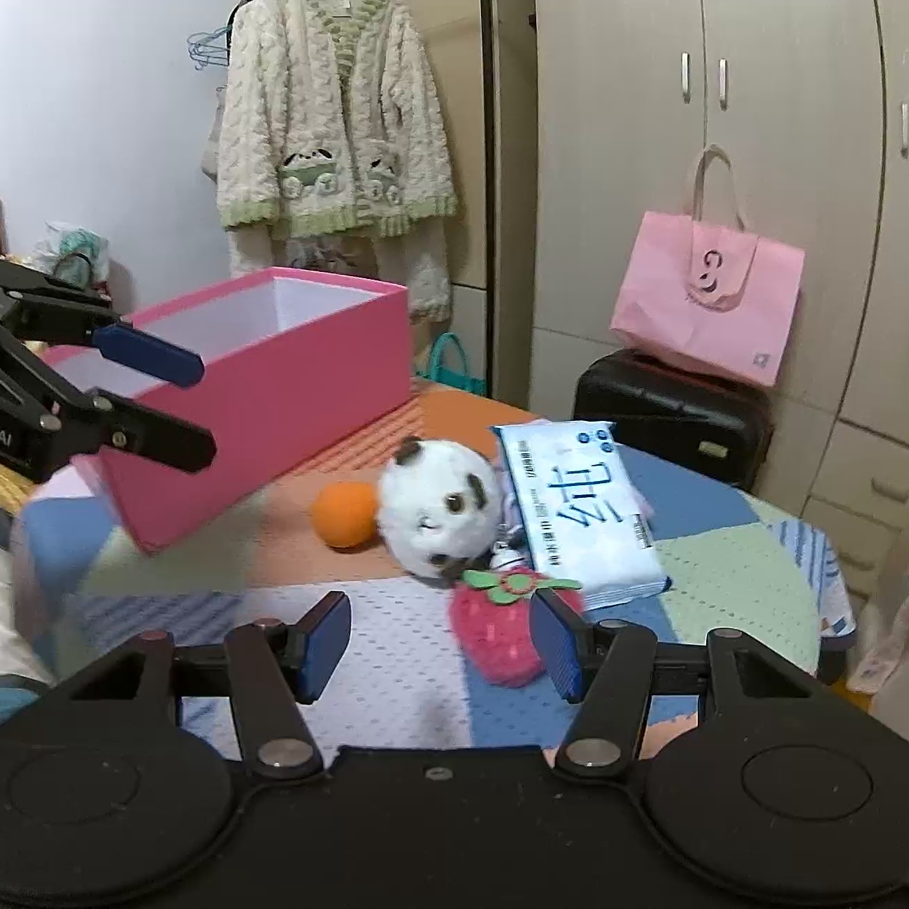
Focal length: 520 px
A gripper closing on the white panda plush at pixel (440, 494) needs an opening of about 2.7 inches.
